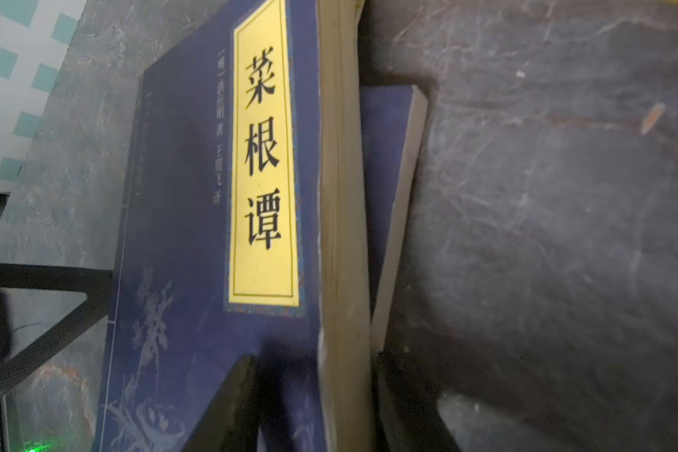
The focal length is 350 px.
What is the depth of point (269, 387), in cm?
9.1
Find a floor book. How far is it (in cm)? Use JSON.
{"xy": [239, 272], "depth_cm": 10.6}
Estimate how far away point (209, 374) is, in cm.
10.8
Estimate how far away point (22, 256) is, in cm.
30.2
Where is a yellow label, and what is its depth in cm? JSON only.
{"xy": [264, 213], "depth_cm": 10.2}
